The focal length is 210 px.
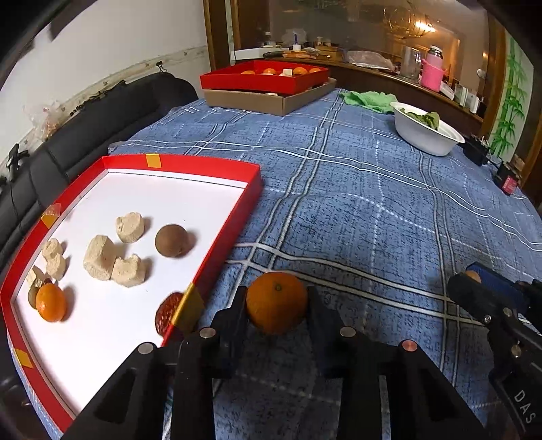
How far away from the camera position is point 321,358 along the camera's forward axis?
0.225ft

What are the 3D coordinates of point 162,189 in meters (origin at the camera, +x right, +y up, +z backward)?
(-0.117, 0.054, -0.196)

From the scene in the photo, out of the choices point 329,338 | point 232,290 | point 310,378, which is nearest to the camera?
point 329,338

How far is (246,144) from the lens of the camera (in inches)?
9.88

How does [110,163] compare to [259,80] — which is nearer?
[110,163]

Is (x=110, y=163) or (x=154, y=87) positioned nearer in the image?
(x=110, y=163)

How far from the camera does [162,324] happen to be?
3.94 inches

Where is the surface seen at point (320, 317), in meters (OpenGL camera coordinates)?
(0.022, -0.035, -0.087)

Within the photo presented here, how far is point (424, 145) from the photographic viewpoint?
24.3 cm

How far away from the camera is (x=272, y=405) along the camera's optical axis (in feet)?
0.283

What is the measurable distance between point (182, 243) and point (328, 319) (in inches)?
4.19

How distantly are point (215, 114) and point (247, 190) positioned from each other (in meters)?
0.296

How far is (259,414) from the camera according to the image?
83 mm

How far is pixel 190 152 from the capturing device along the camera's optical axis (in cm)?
25.0

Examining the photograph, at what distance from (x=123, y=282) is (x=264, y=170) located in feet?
0.562

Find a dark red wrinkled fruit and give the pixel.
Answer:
[168, 313]

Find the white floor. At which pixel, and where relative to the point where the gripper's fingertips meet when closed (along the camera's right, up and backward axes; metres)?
(203, 197), offset (-0.064, 0.074, -0.053)

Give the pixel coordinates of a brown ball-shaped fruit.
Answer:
(172, 240)

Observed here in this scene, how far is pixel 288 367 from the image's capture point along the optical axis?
100 mm

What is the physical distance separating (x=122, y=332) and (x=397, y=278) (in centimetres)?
19.9
